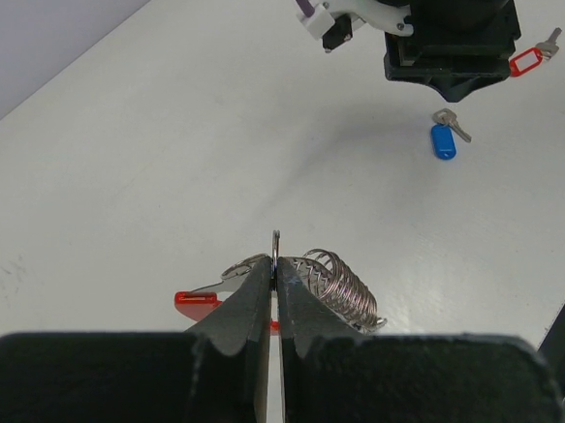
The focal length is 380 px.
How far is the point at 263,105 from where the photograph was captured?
49.3cm

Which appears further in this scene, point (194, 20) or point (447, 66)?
point (194, 20)

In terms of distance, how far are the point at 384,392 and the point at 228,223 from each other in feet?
1.30

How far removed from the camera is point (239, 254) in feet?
1.32

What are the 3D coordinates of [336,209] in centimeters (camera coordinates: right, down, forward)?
(5.8, -0.2, 40.9)

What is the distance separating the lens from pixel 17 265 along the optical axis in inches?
16.97

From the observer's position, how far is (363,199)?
410mm

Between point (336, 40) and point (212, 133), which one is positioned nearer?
point (336, 40)

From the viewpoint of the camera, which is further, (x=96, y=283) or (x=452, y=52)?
(x=96, y=283)

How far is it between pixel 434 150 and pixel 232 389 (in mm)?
427

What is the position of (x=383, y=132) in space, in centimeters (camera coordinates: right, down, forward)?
(11.8, -9.3, 44.7)

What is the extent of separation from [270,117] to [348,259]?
0.21 meters

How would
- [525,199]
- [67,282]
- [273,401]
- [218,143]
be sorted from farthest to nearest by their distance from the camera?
[218,143] → [67,282] → [525,199] → [273,401]

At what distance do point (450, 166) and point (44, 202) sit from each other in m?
0.48

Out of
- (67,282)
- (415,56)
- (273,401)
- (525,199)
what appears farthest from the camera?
(67,282)

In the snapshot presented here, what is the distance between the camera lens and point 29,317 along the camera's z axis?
1.309ft

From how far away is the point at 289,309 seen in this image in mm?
92

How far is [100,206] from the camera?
1.488 feet

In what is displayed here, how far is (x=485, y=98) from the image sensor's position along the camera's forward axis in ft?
1.48

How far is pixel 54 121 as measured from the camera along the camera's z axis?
0.53 m

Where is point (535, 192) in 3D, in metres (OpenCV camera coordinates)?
(0.258, -0.020, 0.387)

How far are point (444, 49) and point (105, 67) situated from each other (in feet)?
1.61

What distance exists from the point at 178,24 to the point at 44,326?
467 millimetres
